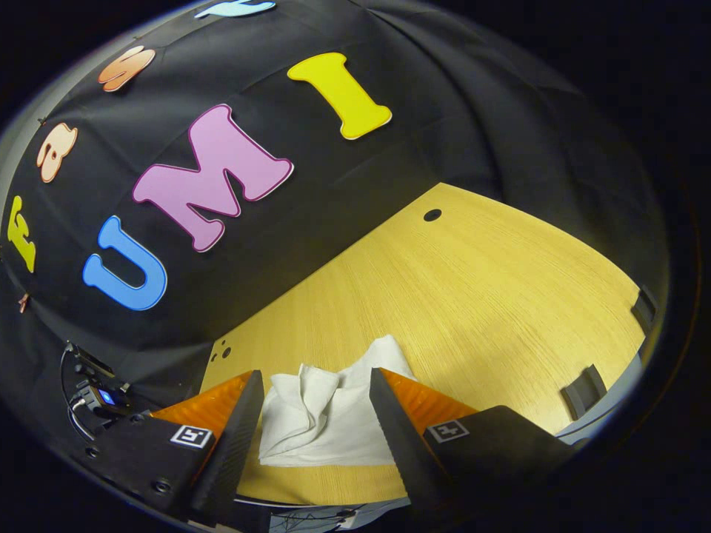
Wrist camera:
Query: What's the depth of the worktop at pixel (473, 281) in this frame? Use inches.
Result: around 16.6 in
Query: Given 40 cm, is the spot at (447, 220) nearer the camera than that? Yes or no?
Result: no
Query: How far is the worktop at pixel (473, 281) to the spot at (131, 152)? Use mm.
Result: around 856 mm
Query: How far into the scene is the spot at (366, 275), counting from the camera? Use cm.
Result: around 65.2 cm
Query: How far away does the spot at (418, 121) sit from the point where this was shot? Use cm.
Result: around 64.0 cm
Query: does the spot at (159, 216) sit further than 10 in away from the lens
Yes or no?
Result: yes
